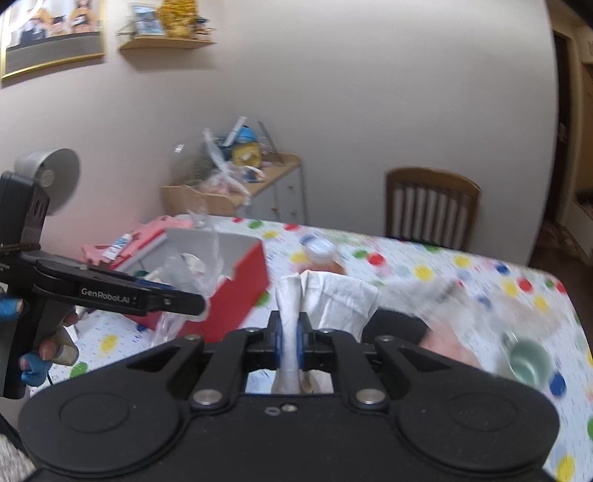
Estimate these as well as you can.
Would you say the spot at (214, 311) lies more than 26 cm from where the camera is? Yes
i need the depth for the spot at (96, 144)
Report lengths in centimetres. Approximately 69.0 cm
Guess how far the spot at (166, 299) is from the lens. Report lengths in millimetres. Approximately 190 mm
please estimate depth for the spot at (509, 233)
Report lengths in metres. Approximately 1.052 m
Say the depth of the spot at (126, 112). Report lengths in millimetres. Approximately 764 mm
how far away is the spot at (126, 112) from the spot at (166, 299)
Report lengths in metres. Approximately 0.922 m
